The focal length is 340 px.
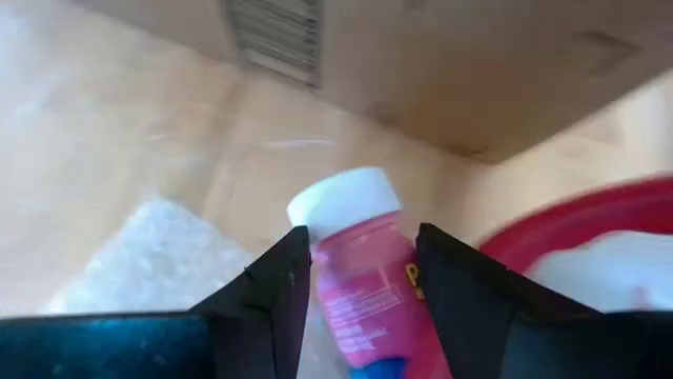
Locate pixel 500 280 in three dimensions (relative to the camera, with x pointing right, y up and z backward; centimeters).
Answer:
(3.2, -1.8, -6.6)

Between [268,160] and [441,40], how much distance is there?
0.082 metres

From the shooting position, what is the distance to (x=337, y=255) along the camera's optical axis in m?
0.102

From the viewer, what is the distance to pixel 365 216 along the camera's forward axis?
104 mm

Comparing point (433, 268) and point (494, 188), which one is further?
point (494, 188)

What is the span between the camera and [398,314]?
0.095 meters

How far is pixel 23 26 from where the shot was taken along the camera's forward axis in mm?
154

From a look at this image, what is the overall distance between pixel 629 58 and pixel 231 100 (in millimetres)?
138

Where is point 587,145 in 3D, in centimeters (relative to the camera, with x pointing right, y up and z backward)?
(12.2, 2.0, -16.3)

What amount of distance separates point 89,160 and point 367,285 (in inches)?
4.91

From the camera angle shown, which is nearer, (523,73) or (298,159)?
(523,73)

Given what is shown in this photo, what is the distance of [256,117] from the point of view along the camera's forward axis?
151mm

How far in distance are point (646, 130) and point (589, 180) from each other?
0.047 m

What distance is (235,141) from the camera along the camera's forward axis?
0.147 metres

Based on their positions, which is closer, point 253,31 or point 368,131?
point 253,31

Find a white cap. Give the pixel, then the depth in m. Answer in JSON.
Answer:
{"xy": [345, 202], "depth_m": 0.106}

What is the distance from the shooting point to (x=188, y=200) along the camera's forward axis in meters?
0.138

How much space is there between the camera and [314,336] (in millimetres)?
127
